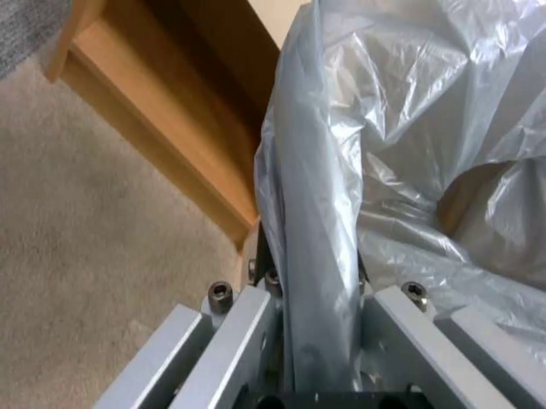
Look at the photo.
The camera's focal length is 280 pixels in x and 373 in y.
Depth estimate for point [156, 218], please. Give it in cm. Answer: 45.5 cm
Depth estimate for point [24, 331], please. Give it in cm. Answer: 28.9 cm
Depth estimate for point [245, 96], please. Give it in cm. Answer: 69.4 cm
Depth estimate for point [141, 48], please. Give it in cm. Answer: 46.1 cm
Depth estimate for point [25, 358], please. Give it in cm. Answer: 28.3 cm
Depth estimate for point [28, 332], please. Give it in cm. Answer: 29.1 cm
